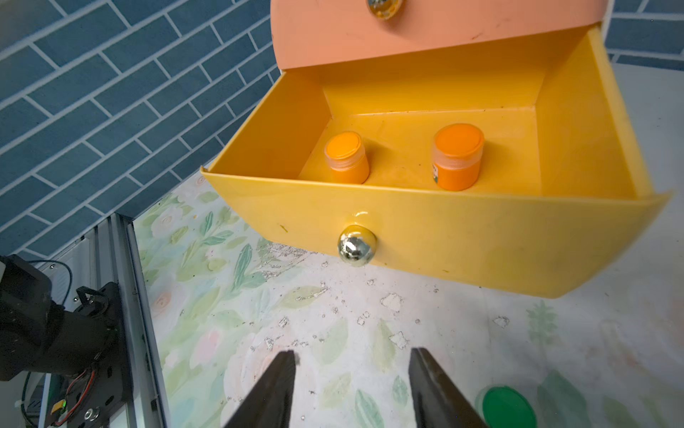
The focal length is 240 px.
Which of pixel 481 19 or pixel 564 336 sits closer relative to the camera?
pixel 481 19

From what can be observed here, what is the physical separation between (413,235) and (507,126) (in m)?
0.15

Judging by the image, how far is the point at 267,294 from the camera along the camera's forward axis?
1.006 feet

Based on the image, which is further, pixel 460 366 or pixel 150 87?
pixel 150 87

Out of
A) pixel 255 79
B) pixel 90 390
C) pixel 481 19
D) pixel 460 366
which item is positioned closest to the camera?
pixel 481 19

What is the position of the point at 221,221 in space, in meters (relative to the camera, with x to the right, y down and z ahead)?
(-0.212, -0.001, 0.412)

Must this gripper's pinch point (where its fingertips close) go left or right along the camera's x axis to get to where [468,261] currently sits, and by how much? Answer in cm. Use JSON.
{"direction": "right", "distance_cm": 6.4}

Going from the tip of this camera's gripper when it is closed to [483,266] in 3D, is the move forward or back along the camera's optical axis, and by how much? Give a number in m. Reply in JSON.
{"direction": "forward", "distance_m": 0.031}

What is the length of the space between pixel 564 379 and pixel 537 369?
0.02 m

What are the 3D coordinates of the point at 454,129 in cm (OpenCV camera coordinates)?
(7.9, -6.2, 17.3)

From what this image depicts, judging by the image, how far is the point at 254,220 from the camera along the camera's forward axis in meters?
0.19

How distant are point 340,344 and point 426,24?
0.854ft

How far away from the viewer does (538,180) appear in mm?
172

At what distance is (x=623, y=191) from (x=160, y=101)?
0.66 meters

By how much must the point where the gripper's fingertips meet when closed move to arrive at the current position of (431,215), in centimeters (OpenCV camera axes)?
(3.8, -5.3, 1.3)

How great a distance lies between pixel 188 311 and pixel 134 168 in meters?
0.36

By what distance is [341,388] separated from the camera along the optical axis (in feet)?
0.75

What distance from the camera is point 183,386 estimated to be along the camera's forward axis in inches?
10.80

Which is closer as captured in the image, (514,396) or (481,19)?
(481,19)

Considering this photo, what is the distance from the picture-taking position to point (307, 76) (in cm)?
23.8

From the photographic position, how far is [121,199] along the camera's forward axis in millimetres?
516

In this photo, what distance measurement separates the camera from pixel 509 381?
7.74 inches

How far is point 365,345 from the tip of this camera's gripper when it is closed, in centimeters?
16.2

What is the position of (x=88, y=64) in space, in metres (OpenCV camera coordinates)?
(-0.426, -0.244, 0.398)

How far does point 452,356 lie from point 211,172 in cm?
24.0

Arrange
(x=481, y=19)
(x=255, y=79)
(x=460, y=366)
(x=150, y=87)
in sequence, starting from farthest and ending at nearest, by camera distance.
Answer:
(x=255, y=79) > (x=150, y=87) > (x=460, y=366) > (x=481, y=19)

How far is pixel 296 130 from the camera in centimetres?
23.6
